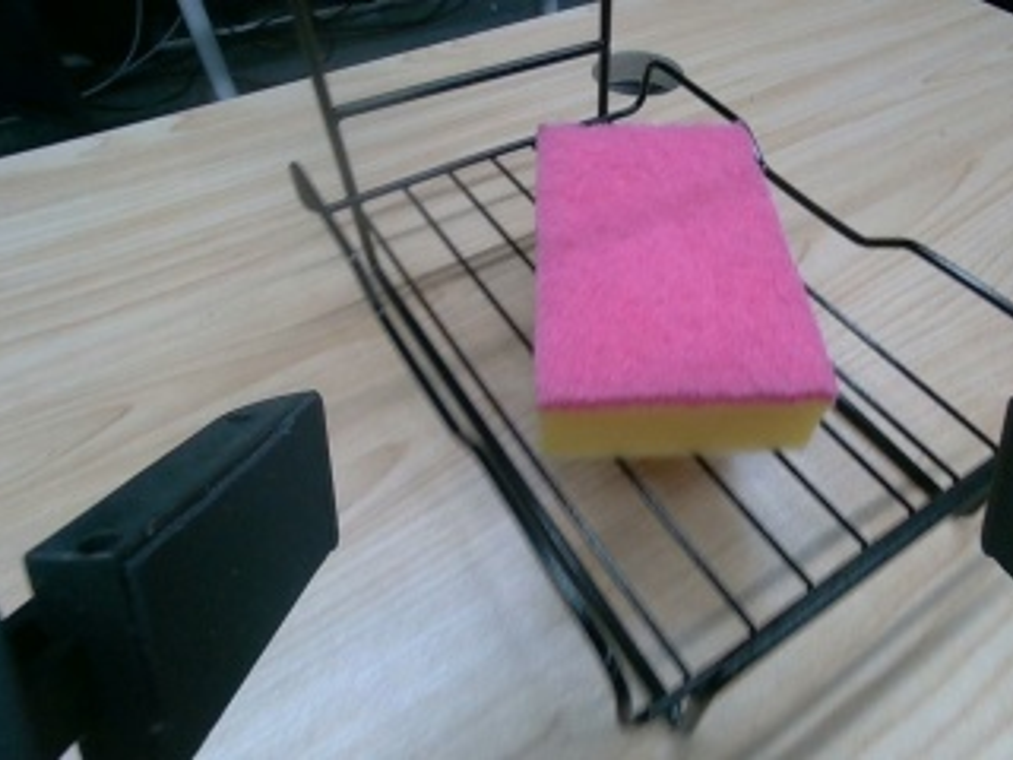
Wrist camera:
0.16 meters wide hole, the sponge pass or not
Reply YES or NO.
YES

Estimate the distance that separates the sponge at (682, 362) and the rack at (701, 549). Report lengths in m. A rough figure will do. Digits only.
0.07

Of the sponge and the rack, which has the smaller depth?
sponge

